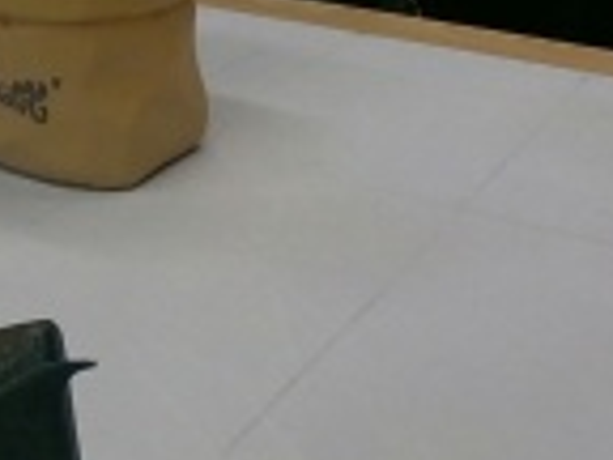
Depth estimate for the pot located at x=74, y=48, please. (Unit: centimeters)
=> 31.0
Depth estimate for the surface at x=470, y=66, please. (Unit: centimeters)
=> 43.3
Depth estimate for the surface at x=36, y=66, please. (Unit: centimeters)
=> 31.4
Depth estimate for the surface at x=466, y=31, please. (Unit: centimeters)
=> 54.0
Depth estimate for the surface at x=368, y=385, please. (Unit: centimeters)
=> 23.0
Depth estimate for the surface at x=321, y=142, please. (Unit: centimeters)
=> 36.1
